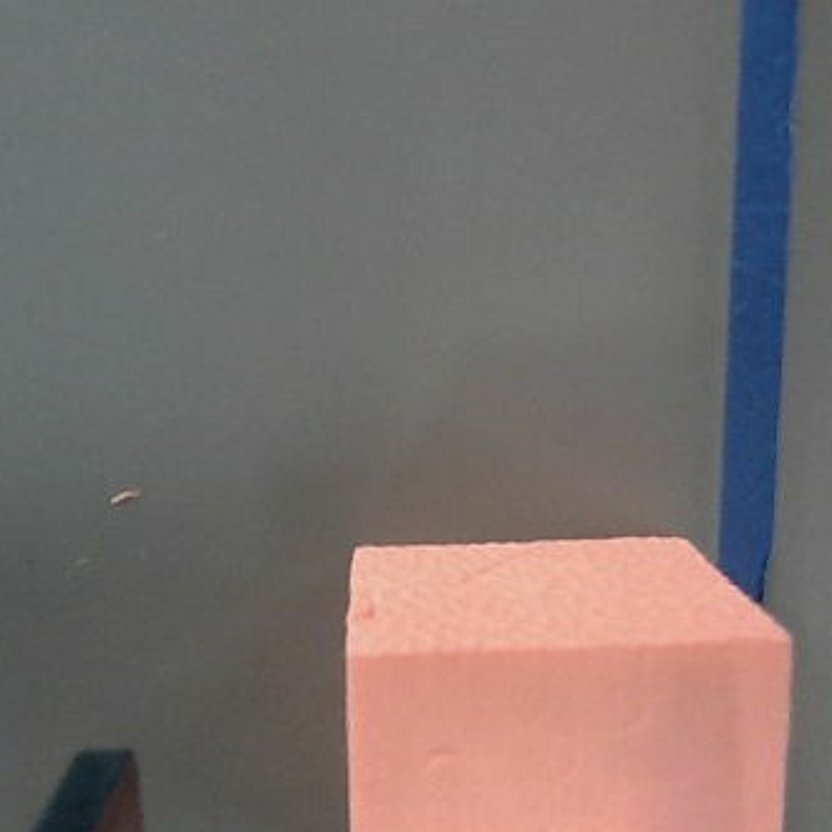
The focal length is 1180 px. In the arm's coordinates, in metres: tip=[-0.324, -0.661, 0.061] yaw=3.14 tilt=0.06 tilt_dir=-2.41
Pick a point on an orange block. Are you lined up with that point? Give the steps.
Orange block: pixel (568, 707)
Going straight down, the gripper lands at: (491, 781)
Offset right in the image ~ 0.011 m
Offset up in the image ~ 0.011 m
Image right, in the arm's axes = (cos(yaw), sin(yaw)) = (cos(3.14), sin(3.14)) = (-1.000, 0.002)
Image up, in the arm's axes = (-sin(yaw), cos(yaw)) = (-0.002, -1.000)
Move = offset right * image right + offset up * image up = 0.011 * (-1.000, 0.002) + 0.011 * (-0.002, -1.000) = (-0.011, -0.011) m
Target = tip + move = (-0.324, -0.661) + (-0.011, -0.011) = (-0.335, -0.672) m
Distance to move = sqrt((-0.011)**2 + (-0.011)**2) = 0.016 m
Lined up (within 0.02 m)? 0.016 < 0.02, so yes
